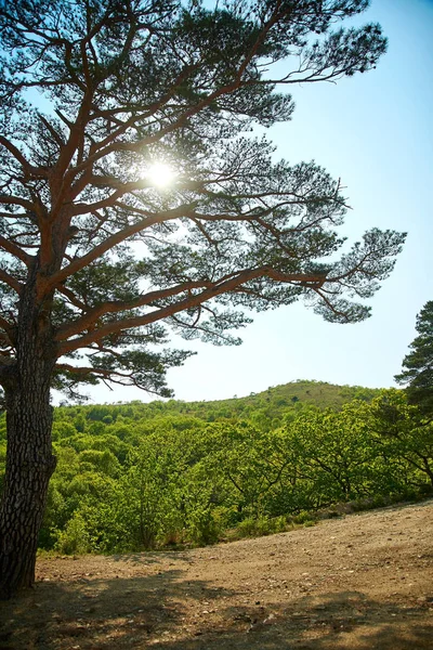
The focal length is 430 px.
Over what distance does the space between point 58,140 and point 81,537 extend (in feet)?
25.4

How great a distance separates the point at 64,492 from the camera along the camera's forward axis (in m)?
28.2

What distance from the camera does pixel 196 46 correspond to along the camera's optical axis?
555 centimetres

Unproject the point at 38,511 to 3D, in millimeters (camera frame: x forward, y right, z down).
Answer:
(4863, -1995, 2092)

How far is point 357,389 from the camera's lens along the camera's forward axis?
208ft

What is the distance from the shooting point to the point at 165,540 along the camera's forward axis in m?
9.31

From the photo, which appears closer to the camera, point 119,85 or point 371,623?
point 371,623

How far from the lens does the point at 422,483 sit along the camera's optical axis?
1163cm

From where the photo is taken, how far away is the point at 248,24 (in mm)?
5441

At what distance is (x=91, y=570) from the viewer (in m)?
6.11

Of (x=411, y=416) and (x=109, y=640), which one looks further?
(x=411, y=416)

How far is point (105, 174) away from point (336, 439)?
920cm

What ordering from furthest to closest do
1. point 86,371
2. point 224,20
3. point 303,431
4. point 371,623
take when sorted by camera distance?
point 303,431 → point 86,371 → point 224,20 → point 371,623

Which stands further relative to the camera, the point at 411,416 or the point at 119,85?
the point at 411,416

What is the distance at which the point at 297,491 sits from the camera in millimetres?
12062

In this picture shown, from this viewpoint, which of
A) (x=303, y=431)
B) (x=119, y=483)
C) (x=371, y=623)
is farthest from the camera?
(x=303, y=431)

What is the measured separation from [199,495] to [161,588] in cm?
622

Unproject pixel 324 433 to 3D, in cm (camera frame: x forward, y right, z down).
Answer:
(1252, 311, 314)

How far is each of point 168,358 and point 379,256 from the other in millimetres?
4353

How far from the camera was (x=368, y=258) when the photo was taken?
7129 mm

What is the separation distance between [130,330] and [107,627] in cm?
561

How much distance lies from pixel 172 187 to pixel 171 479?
646 centimetres

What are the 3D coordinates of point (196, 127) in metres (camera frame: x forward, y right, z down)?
(6.66, -0.31, -3.03)
